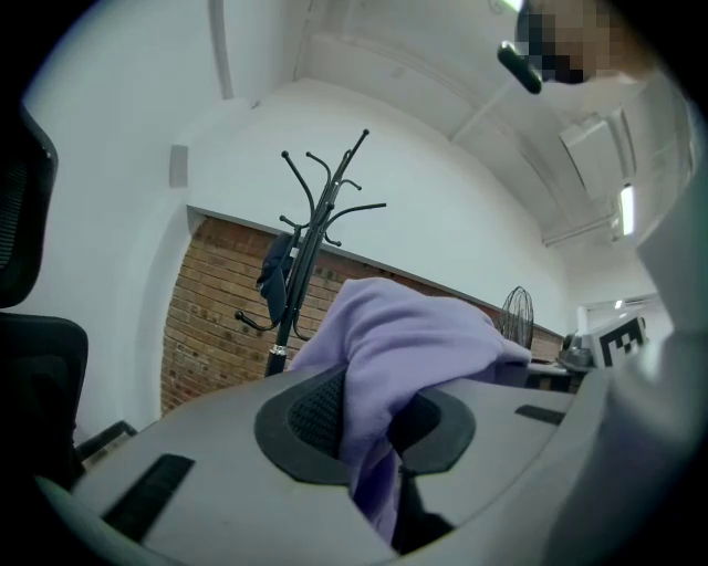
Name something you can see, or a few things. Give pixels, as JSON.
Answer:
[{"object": "purple cloth", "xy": [388, 364]}]

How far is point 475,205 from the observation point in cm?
122.2

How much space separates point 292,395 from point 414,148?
5.400ft

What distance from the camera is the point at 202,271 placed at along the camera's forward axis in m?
0.731

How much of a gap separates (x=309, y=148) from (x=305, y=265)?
2.881ft

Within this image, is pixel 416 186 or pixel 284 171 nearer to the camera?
pixel 284 171

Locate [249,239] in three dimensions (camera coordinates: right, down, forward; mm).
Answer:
(-600, -234, 832)

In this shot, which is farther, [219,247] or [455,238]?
[455,238]

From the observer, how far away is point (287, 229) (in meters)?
0.750

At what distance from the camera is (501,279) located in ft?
3.850

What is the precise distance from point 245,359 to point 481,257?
170.6cm

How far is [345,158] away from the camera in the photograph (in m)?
0.545

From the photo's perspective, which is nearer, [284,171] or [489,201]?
[284,171]

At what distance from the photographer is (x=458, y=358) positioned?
0.083 m

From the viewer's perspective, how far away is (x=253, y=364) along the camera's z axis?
0.734 m

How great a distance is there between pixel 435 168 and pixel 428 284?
982 mm

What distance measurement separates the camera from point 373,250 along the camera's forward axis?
857 mm

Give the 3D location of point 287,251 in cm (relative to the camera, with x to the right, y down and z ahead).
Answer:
(-19.7, -8.4, 45.0)
